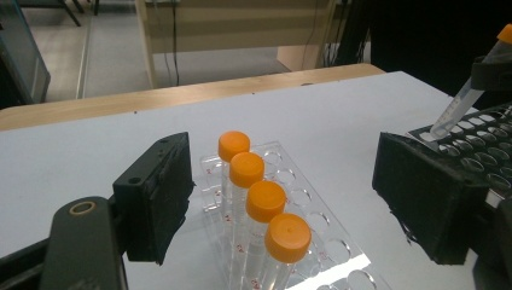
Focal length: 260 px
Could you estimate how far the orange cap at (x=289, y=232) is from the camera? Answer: ~12.2 centimeters
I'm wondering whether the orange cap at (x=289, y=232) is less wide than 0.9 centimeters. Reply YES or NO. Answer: NO
